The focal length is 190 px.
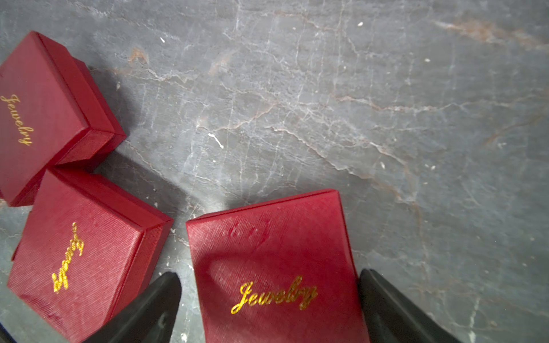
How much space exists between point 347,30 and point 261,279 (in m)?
0.15

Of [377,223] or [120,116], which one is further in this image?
[120,116]

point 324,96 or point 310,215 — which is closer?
point 310,215

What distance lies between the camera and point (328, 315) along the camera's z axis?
9.0 centimetres

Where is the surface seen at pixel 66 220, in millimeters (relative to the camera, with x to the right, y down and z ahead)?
(-130, 30, 123)

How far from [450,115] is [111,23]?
266 mm

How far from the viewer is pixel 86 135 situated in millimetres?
129

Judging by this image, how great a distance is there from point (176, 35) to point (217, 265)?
16.3 cm

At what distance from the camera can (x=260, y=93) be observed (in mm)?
138

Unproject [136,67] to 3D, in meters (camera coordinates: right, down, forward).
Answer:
(-0.110, -0.080, 0.160)

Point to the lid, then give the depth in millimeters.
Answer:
(267, 244), 96 millimeters

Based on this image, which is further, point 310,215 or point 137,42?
point 137,42

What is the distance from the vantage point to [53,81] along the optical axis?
0.424 ft

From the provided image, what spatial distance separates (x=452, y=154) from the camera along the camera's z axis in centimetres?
11.4

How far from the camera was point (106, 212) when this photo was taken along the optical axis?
11.8 centimetres

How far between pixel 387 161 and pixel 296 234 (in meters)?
0.08

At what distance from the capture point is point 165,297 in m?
0.08

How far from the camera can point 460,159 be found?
0.11m
